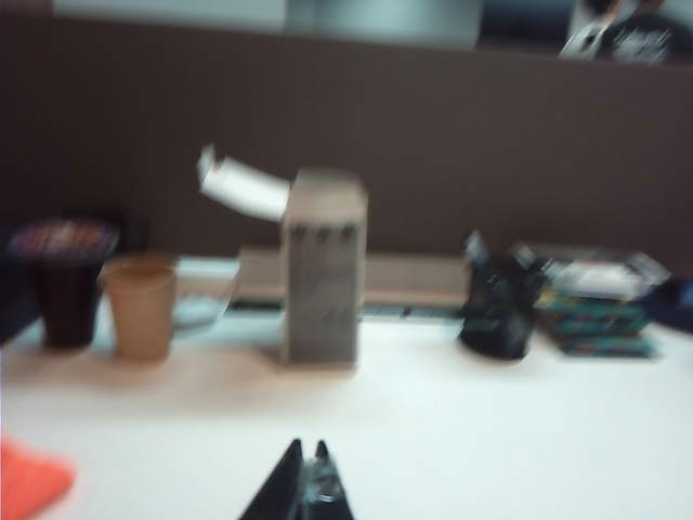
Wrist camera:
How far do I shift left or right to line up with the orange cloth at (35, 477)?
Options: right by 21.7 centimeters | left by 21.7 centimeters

left by 21.7 centimeters

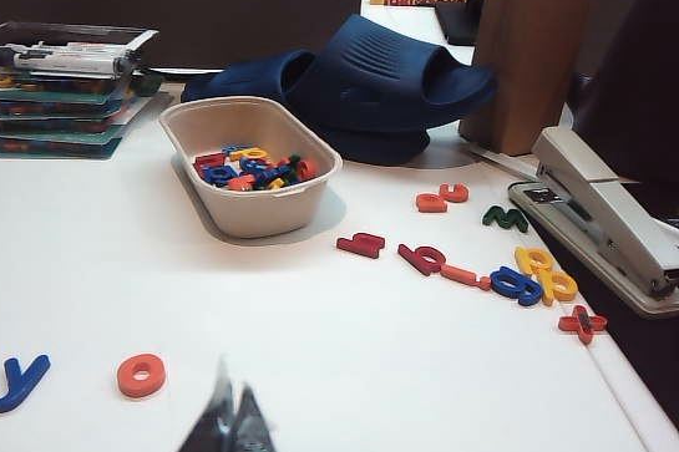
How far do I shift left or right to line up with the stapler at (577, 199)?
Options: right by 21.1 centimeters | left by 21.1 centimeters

right by 21.1 centimeters

